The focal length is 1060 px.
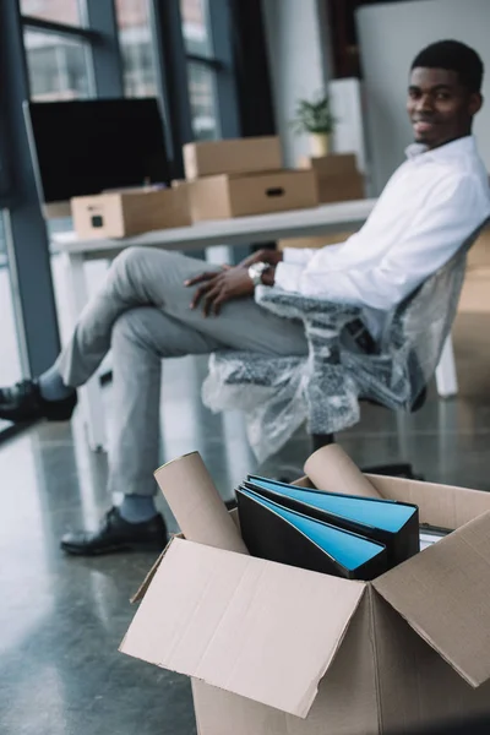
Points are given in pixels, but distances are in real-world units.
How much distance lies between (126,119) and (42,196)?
1.52 ft

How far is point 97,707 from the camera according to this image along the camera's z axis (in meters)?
1.88

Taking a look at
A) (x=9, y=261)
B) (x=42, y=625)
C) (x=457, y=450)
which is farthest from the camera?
(x=9, y=261)

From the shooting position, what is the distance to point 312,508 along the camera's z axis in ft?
4.73

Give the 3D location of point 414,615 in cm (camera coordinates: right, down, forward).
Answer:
(20, 29, 125)

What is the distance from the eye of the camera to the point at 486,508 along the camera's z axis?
1574mm

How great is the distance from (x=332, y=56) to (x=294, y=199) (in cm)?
456

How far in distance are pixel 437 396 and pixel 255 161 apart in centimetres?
116

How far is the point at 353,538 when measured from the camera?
1375 millimetres

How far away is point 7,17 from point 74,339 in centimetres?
207

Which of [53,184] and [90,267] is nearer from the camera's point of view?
[53,184]

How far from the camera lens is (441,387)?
4129 mm

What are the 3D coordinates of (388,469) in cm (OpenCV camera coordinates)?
(40, 29, 295)

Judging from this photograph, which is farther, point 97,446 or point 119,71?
point 119,71

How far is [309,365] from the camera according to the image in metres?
2.57

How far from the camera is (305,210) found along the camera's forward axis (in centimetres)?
365

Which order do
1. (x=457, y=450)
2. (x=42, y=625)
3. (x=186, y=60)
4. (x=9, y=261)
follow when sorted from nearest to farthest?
(x=42, y=625) → (x=457, y=450) → (x=9, y=261) → (x=186, y=60)

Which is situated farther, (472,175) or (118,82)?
(118,82)

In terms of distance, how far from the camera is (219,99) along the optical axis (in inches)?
293

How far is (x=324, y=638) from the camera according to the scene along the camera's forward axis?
1239 mm

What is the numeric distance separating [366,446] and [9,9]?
7.62 feet

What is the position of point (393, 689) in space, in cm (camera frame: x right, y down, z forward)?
(19, 40, 132)

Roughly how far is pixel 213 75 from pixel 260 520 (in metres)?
6.37
